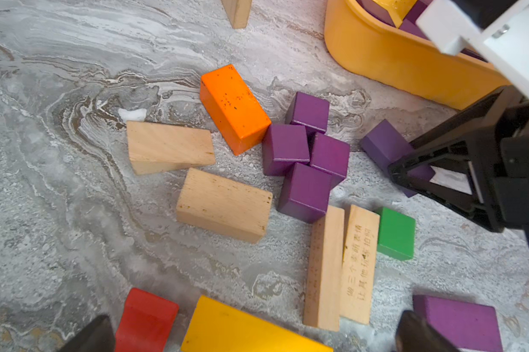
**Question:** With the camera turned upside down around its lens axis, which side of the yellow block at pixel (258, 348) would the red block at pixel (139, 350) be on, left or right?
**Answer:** Right

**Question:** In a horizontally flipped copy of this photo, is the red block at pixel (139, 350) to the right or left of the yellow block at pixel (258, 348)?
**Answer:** Right

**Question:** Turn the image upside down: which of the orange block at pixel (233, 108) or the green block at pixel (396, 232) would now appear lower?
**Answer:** The orange block

